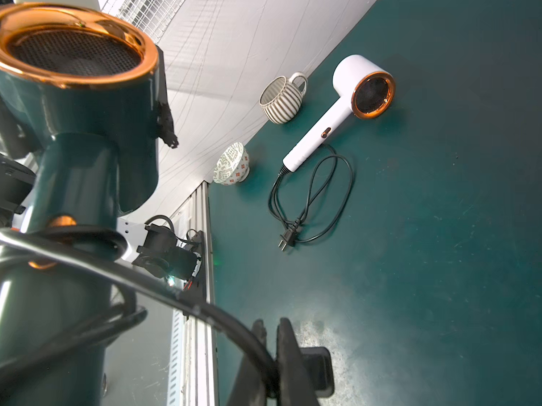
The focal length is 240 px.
Operator: Relative to the TCP, is the white hair dryer off to the right? Write 1 for yes and 0 for no.
Robot: 1
Operator: How far should I advance the hand so its fingertips are level with the white hair dryer? A rough figure will do.
Robot: Counting only the direction the gripper points, the white hair dryer is ahead of the jaw tips by 43 cm.
Operator: I'd like to know the vertical offset, gripper frame, from my fingers' line to the white hair dryer. A rough figure will do.
Robot: According to the wrist camera, the white hair dryer sits relative to the claw's center line at 2 cm up.
